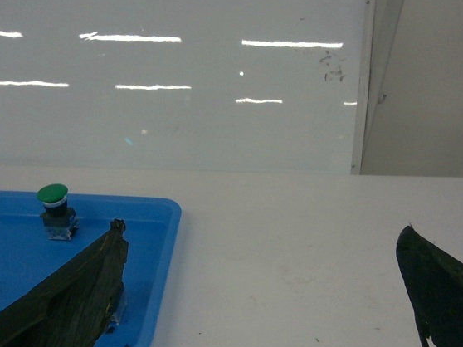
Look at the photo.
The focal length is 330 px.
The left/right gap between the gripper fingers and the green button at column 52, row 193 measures 248 millimeters to the left.
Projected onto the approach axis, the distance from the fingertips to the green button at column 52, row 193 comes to 278 millimeters.
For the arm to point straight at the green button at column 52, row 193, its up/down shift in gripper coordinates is 179 millimeters down.
